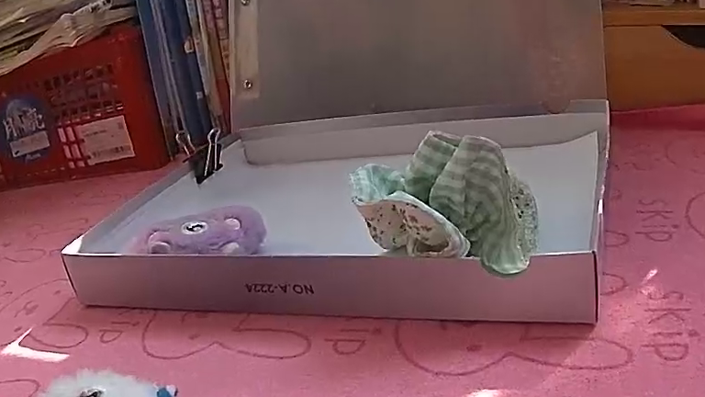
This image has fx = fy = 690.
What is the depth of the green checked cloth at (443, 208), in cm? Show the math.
Physical span ≈ 5.4 cm
Endpoints: (434, 254), (459, 137)
Span in the image = √((459 - 434)² + (254 - 137)²) = 120 px
Depth = focal length × physical span / span in the image = 690 × 5.4 / 120 = 31.1 cm
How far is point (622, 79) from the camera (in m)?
0.506
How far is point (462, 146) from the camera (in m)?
0.289
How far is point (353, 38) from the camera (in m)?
0.522
